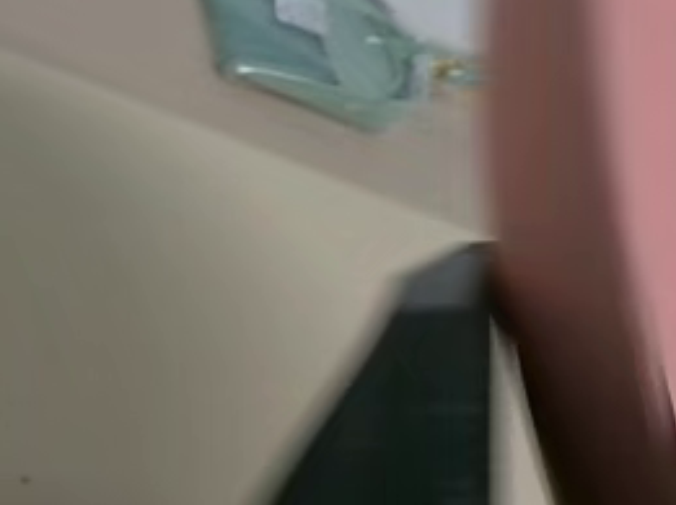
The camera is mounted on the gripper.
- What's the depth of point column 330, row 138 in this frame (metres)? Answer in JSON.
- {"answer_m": 0.518}
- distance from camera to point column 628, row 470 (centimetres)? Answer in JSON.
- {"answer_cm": 7.8}
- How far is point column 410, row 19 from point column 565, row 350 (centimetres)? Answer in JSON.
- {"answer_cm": 60.6}
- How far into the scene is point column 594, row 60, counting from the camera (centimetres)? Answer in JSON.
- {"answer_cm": 7.8}
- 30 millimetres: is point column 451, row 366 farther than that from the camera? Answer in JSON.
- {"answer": true}
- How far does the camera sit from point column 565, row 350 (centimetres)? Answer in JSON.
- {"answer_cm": 8.1}
